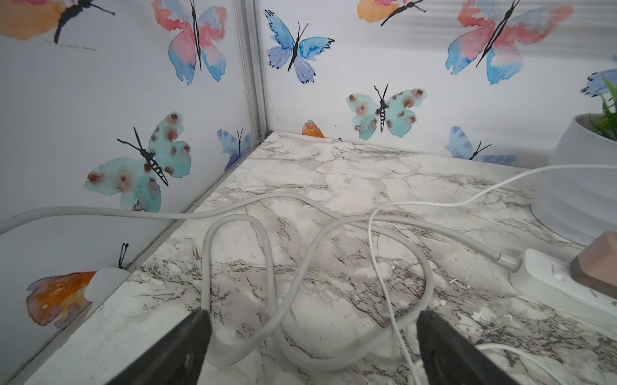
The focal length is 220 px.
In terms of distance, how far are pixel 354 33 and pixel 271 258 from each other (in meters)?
0.393

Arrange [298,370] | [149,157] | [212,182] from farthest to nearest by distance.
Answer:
[212,182] → [149,157] → [298,370]

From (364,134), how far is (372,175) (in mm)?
154

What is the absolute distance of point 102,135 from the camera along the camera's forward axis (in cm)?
24.9

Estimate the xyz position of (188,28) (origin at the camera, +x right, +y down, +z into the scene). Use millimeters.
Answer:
(-184, -237, 324)

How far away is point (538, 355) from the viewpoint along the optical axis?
179 millimetres

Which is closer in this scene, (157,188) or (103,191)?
(103,191)

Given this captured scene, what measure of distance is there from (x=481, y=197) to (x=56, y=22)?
1.765 ft

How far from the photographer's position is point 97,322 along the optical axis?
0.191m

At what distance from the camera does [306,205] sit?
1.022 ft

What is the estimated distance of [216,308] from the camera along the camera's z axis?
0.661ft

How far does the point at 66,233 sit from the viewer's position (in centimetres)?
23.7

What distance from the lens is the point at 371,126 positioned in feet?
1.565

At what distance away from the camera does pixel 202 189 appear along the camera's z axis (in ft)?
1.311

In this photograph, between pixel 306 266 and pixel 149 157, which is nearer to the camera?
pixel 306 266

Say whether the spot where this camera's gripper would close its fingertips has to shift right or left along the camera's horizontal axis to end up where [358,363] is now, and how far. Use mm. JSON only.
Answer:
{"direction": "right", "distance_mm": 38}

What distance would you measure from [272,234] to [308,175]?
0.438 feet

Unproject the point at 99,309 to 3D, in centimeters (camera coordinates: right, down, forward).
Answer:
(-19.6, 9.8, 20.0)

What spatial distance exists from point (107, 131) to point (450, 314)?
412 mm

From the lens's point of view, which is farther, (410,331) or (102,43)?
(102,43)

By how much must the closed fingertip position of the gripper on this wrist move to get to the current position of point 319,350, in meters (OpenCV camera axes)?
(0.006, 0.069, 0.083)

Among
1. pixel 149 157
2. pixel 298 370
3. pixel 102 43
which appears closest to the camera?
pixel 298 370

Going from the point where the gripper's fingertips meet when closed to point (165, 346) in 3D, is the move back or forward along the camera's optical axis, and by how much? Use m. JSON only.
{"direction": "back", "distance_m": 0.023}

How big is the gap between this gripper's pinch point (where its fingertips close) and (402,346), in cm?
12.3

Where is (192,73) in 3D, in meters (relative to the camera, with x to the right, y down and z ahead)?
(-0.190, -0.183, 0.345)

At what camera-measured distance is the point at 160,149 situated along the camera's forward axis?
31.8 cm
